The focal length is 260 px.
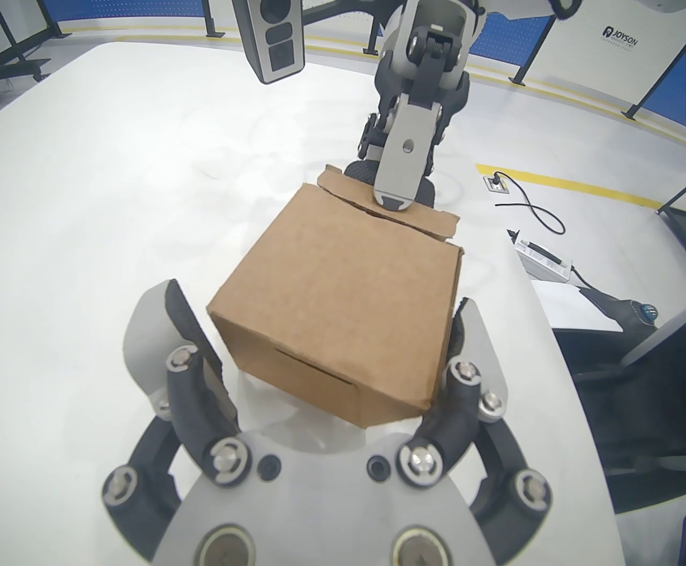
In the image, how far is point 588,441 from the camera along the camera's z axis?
156 mm

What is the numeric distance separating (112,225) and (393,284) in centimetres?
22.0

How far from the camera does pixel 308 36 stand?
2197mm

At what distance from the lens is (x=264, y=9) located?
4.94 inches

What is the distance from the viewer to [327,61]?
6.687 feet

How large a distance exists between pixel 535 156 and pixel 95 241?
7.265 ft

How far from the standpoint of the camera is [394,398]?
0.086m

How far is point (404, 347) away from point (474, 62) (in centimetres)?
342.0

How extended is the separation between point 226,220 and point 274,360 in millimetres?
152

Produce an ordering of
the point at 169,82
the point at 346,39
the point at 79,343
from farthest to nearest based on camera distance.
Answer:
the point at 346,39, the point at 169,82, the point at 79,343

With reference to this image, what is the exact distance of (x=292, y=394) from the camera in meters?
0.141

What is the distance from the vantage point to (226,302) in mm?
95

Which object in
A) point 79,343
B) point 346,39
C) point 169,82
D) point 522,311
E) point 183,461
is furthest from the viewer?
point 346,39

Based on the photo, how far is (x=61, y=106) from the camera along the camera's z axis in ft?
0.892

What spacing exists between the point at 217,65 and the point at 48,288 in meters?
0.402

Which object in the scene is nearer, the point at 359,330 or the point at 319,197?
the point at 359,330

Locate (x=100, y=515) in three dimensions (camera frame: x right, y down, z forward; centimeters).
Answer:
(-10.6, 10.6, 10.6)

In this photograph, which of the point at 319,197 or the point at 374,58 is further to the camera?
the point at 374,58

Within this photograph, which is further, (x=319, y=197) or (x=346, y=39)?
(x=346, y=39)

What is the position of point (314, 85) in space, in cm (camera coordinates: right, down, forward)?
(-1.9, -30.3, 37.2)

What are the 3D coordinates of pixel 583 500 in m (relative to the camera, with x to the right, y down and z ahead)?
(0.155, 0.129, 0.136)

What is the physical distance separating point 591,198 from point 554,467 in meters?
2.019

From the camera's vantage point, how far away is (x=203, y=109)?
0.981 feet
